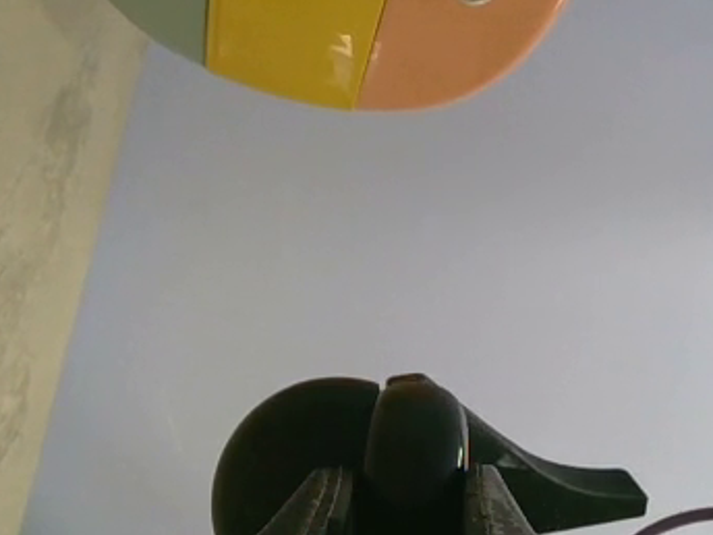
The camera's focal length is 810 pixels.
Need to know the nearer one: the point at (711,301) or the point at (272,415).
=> point at (272,415)
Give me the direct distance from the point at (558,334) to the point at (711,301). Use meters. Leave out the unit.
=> 0.174
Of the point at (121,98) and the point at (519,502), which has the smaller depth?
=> point at (519,502)
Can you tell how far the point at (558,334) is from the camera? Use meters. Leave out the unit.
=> 0.788
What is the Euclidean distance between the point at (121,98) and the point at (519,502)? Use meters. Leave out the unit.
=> 0.523
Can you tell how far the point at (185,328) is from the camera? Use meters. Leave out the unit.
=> 0.746
